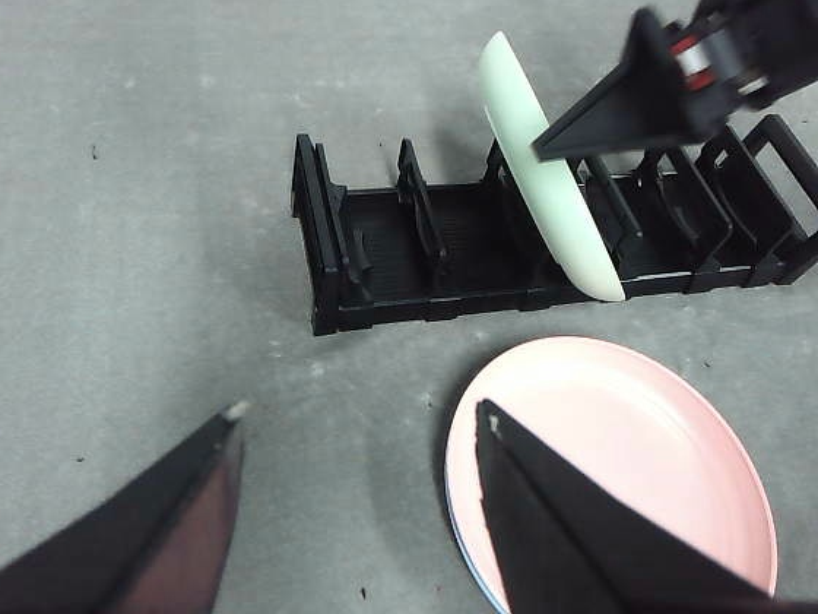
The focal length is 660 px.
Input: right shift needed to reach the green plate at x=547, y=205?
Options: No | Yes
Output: Yes
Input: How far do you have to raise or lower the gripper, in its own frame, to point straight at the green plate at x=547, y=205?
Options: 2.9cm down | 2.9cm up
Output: 2.9cm down
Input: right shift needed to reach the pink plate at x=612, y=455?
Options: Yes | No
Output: Yes
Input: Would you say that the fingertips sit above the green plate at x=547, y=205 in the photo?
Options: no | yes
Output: no
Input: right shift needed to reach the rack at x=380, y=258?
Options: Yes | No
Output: Yes
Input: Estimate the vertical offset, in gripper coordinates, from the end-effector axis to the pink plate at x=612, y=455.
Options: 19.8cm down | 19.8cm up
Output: 19.8cm down
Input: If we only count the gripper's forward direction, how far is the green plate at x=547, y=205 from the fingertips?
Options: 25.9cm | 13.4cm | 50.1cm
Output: 25.9cm
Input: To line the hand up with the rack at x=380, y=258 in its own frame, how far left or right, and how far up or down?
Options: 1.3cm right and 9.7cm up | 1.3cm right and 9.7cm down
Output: 1.3cm right and 9.7cm down
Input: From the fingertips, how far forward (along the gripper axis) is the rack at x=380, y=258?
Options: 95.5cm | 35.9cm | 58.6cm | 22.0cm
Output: 35.9cm
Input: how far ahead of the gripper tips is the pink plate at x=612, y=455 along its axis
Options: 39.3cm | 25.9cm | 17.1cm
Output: 25.9cm
